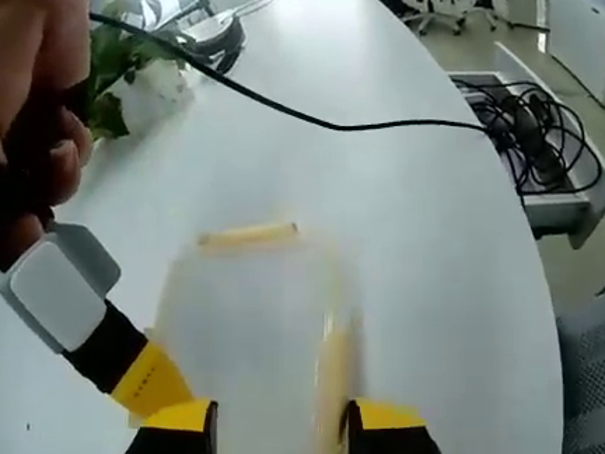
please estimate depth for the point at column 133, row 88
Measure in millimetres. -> 441 millimetres
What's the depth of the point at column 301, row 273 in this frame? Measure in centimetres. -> 23.3 centimetres
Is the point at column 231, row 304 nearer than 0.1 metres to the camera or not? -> no
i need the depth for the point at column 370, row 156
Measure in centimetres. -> 28.2 centimetres
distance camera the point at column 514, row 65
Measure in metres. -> 0.369 metres
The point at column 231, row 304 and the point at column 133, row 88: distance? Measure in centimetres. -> 45.9 centimetres
